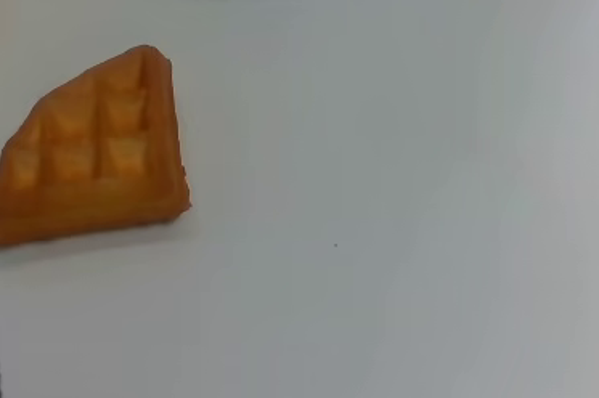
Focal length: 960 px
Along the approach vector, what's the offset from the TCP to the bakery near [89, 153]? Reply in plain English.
0.274m from the fingertips.

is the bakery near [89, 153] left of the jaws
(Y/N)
Y

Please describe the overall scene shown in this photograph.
A wedge-shaped piece of waffle with a grid of square pockets rests at the left side of the view. The pale grey-white surface around it is largely empty, and the lighting is soft with a faint shadow beneath the waffle.

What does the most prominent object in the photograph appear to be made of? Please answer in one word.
Dough

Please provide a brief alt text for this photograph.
A golden-brown piece of waffle lies on a plain, pale surface.

